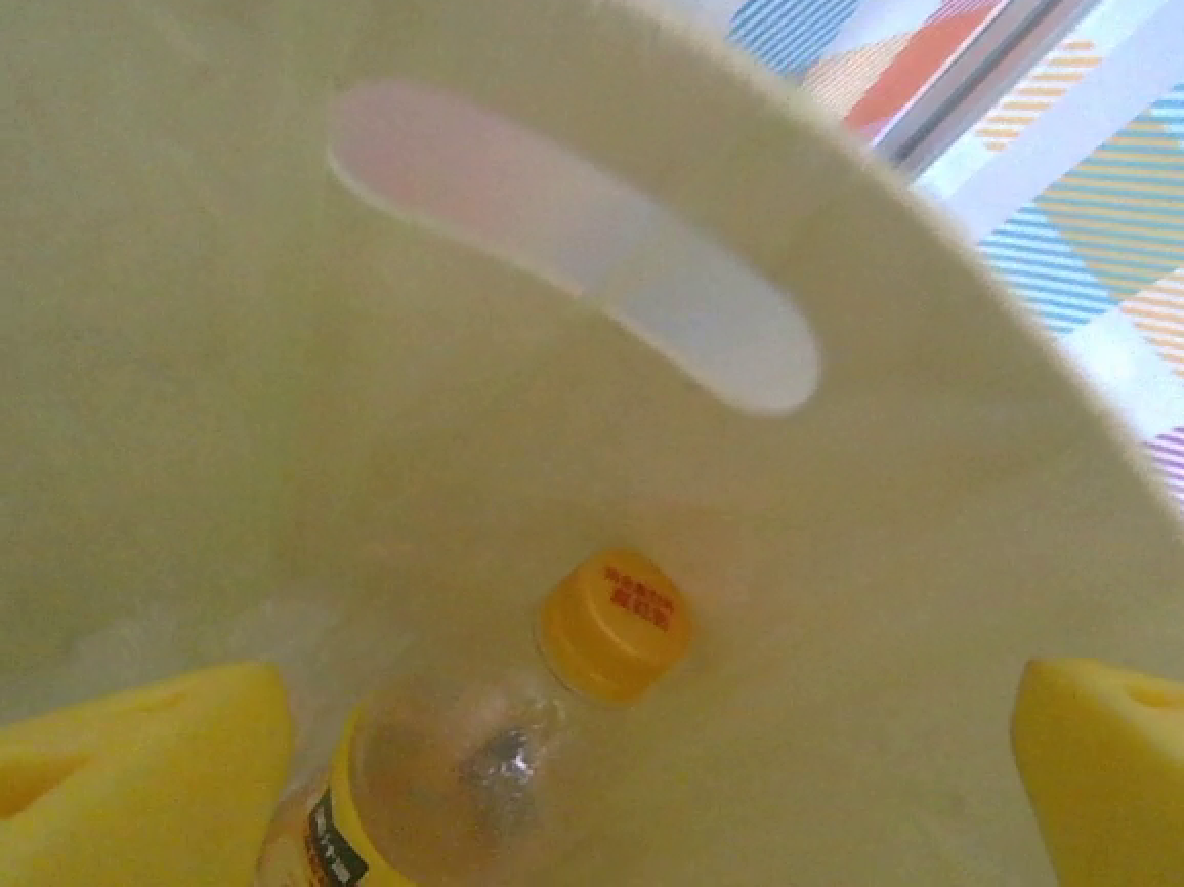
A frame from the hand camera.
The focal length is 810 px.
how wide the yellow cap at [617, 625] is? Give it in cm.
3 centimetres

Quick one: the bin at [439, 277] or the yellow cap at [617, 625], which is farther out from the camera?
The yellow cap, by depth.

